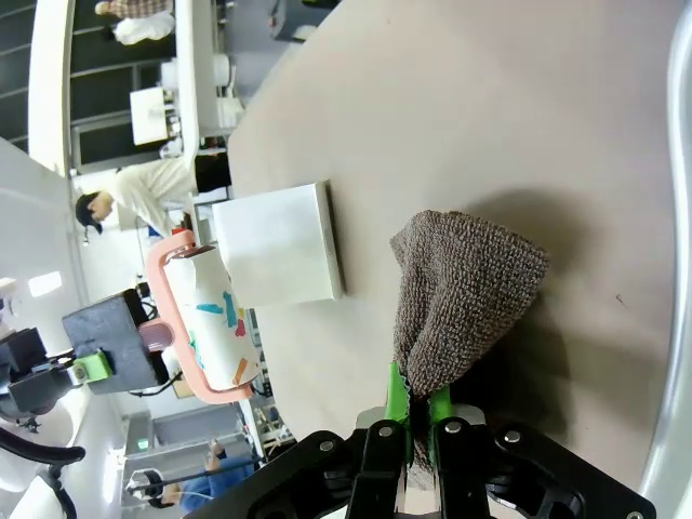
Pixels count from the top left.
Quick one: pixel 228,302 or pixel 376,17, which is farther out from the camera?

pixel 228,302

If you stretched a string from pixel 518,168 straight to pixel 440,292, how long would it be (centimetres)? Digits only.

7.5

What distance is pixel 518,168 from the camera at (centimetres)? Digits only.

15.2

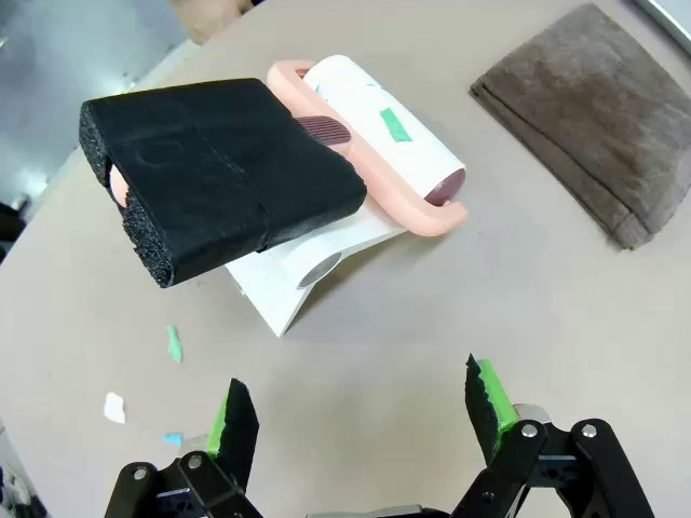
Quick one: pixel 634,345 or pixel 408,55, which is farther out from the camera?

pixel 408,55

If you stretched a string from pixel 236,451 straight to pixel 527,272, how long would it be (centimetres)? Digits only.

20.2

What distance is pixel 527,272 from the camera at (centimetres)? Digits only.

23.3

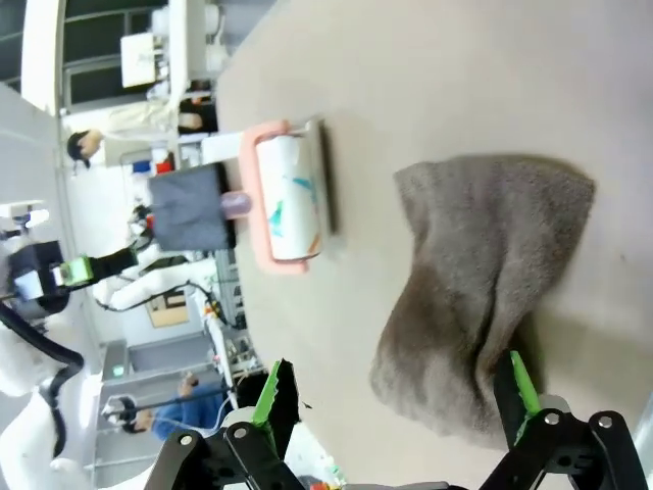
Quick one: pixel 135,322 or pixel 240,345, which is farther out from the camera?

pixel 135,322

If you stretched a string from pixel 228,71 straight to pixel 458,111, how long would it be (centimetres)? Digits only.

52.8

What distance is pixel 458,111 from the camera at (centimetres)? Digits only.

17.5

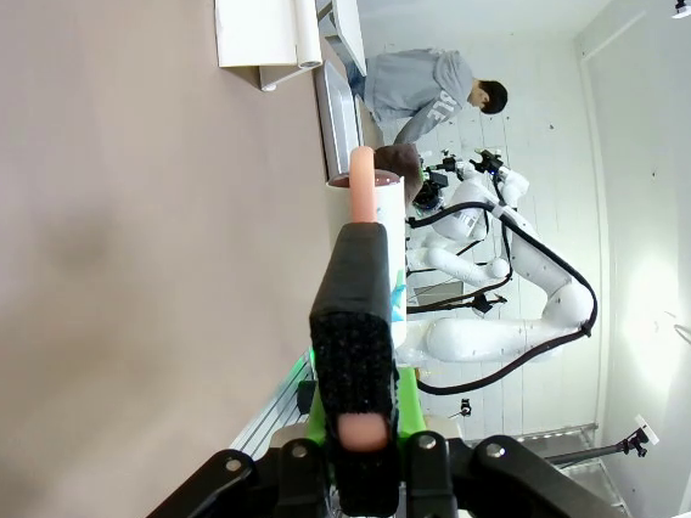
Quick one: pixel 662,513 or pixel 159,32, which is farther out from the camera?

pixel 662,513

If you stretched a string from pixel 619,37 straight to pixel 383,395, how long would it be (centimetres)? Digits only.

364.8

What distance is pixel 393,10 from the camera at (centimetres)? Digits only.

332.3

